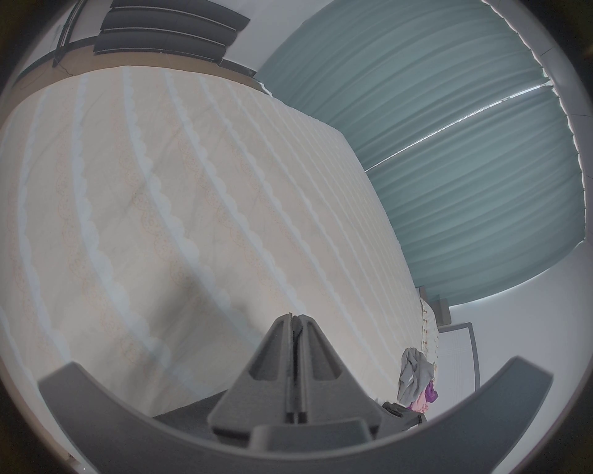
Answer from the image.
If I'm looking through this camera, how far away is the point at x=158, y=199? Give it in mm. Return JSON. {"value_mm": 133}
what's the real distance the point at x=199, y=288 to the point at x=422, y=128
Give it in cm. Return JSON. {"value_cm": 159.1}
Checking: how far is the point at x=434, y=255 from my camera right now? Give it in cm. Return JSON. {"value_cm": 122.0}
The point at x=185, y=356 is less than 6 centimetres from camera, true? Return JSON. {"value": false}
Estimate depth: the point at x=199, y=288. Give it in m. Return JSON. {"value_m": 0.139}
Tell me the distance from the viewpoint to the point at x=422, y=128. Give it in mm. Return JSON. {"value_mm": 893}
